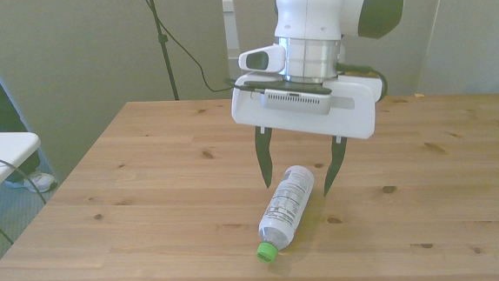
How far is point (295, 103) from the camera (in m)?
0.46
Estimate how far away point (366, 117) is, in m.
0.44
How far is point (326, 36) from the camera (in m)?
0.41
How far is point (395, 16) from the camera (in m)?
0.47
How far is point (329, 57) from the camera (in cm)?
42.4
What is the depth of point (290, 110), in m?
0.46
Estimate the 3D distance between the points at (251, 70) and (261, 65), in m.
0.02
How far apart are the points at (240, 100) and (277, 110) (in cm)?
5.6
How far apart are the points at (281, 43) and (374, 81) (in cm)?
13.1
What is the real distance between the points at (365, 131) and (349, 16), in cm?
16.4
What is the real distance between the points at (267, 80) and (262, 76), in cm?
0.8
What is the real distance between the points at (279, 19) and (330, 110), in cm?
13.5
